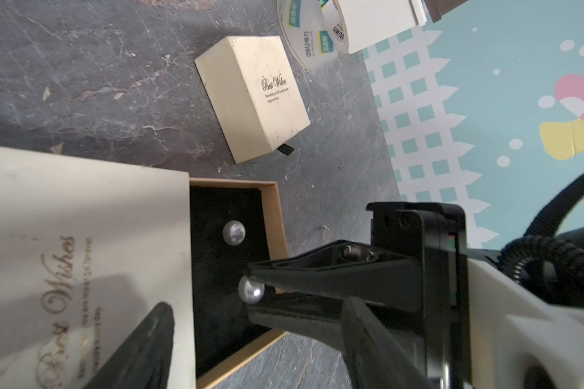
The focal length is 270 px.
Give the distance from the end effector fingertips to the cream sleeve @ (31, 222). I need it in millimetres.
77 mm
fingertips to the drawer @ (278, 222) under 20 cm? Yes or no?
yes
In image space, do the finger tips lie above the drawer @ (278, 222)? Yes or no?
no
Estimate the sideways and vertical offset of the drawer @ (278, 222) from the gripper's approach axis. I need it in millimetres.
16 mm right, then 31 mm down
